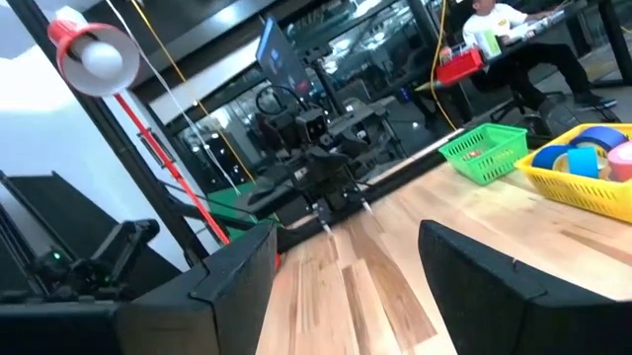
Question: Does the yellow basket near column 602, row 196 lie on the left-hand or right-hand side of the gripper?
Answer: Right

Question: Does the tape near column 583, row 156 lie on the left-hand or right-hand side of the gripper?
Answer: Right

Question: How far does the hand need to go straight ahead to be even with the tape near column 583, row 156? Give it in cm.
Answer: 25.3 centimeters

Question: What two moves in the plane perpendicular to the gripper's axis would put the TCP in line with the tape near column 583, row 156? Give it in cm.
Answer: 28.8 centimeters right and 4.9 centimeters down

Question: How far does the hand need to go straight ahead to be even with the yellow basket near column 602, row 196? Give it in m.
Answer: 0.204 meters

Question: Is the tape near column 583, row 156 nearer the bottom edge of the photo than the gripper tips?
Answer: No

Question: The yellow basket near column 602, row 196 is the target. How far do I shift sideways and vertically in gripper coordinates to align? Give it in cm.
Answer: 27.9 centimeters right and 7.8 centimeters down

